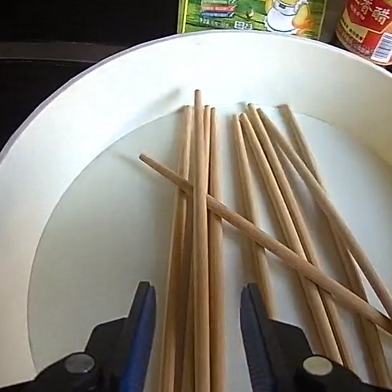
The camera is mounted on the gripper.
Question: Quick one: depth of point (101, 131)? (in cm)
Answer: 21.6 centimetres

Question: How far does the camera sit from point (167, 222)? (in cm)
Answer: 20.8 centimetres

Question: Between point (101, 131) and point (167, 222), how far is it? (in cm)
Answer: 6.6 centimetres

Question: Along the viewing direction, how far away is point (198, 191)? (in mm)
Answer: 211 millimetres

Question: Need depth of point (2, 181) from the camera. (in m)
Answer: 0.155 metres

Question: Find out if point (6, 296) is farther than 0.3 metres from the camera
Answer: No

